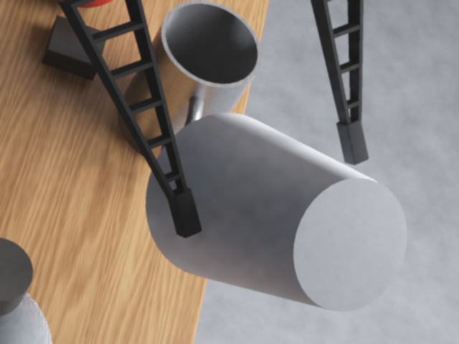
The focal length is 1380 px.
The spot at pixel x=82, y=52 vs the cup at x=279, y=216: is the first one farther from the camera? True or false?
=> True
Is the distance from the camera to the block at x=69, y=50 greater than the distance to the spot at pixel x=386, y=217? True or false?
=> True
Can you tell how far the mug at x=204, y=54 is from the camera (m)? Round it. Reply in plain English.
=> The camera is separated from the mug at x=204, y=54 by 1.03 metres.
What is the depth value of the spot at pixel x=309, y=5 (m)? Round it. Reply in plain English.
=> The distance from the camera to the spot at pixel x=309, y=5 is 2.21 metres.
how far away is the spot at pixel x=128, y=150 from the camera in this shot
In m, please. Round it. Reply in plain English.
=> Relative to the camera, the spot at pixel x=128, y=150 sits at a depth of 1.02 metres.
